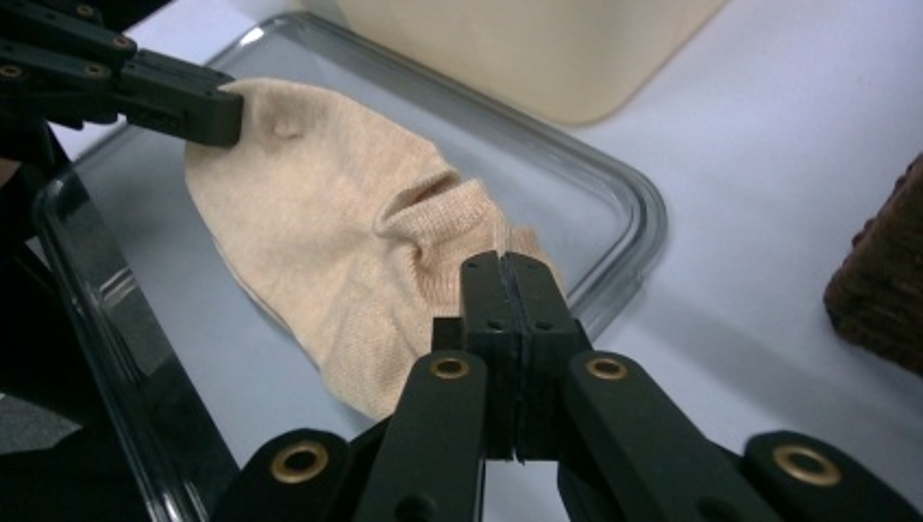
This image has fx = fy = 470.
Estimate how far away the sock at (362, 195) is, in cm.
17.8
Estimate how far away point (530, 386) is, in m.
0.08
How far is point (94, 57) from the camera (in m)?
0.18
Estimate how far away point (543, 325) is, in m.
0.08
